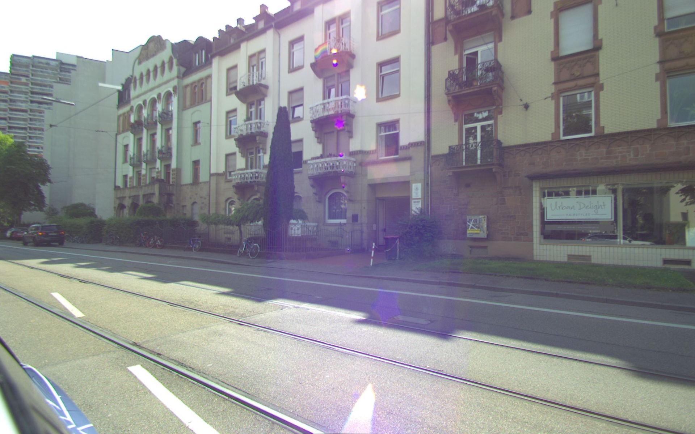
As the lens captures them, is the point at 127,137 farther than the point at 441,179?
Yes

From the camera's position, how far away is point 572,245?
14.8 metres

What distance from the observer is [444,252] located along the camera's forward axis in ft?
59.3

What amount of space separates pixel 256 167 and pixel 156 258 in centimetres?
1052

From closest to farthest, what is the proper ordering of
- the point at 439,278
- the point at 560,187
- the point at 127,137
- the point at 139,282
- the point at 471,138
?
the point at 139,282
the point at 439,278
the point at 560,187
the point at 471,138
the point at 127,137

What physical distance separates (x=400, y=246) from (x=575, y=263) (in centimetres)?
657

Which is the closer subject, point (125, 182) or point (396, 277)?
point (396, 277)

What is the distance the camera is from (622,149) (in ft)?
45.8

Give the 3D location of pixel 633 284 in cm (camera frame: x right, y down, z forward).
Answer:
(751, 171, 931)

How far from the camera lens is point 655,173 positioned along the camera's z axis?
13.3m

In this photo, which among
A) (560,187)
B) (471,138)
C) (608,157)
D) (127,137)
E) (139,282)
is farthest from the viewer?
(127,137)

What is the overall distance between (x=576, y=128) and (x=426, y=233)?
1060cm

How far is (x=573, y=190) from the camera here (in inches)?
617

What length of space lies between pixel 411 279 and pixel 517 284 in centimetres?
293

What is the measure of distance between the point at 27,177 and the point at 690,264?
6248 cm

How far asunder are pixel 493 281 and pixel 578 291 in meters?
2.09

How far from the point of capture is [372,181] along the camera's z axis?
2061cm

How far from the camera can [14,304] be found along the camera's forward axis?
266 inches

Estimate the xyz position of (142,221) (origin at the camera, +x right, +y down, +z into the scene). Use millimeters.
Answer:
(-14485, 397, 26203)

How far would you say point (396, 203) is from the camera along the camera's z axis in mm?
23607

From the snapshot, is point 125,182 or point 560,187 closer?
point 560,187

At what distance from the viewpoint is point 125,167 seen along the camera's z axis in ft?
137

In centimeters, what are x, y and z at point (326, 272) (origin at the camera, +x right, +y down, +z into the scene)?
(-57, 201, 1314)
